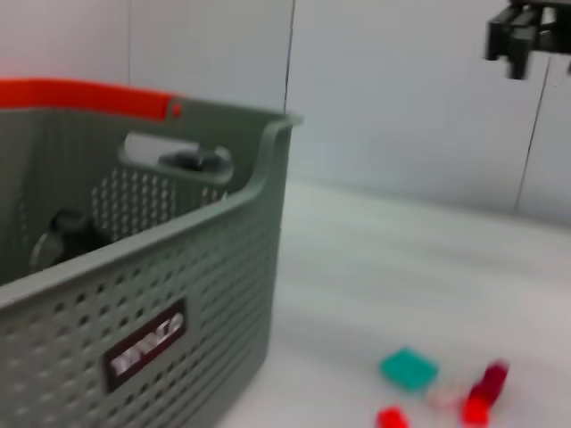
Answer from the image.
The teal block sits 41.1 cm from the camera.
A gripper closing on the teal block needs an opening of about 3.6 cm.
